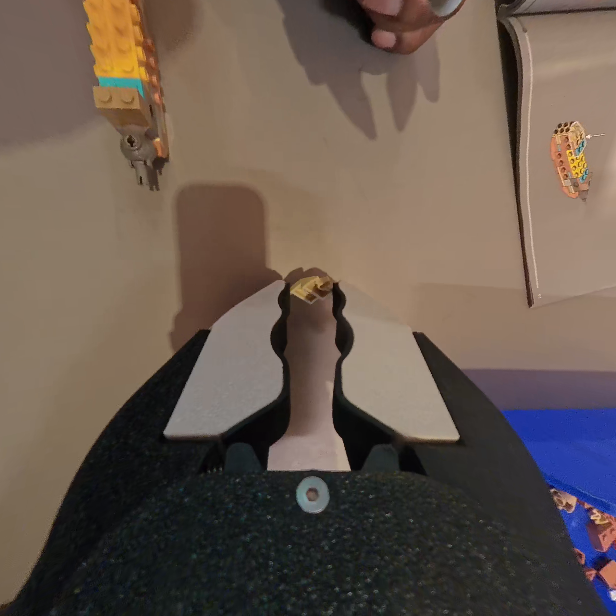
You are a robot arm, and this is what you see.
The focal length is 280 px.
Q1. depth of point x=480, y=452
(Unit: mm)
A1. 60 millimetres.

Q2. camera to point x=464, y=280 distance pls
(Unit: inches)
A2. Around 7.4 inches.

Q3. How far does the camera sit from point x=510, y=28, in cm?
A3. 16.6 centimetres.

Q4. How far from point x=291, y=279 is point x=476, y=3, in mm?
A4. Roughly 210 millimetres.

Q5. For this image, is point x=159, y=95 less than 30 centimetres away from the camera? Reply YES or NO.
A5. YES.

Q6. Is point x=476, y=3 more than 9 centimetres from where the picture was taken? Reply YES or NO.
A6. YES.

